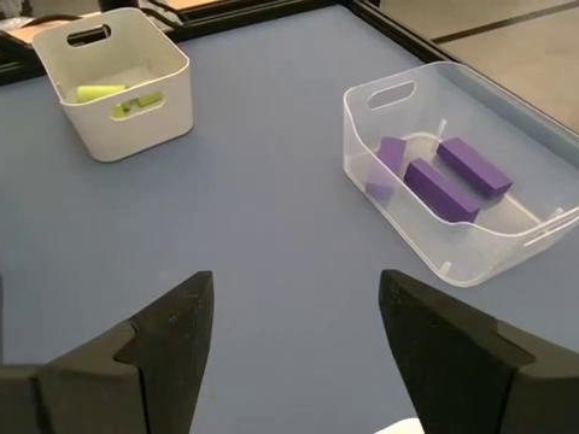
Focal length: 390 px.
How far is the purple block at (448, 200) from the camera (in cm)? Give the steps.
Real span ≈ 7.7 cm
Endpoints: (406, 169), (474, 219)
Span in the image = √((474 − 406)² + (219 − 169)²) = 84 px
Depth = focal length × real span ÷ span in the image = 390 × 7.7 ÷ 84 = 35.8 cm
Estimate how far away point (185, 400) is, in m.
0.078
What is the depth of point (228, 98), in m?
0.499
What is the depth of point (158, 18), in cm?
59.1
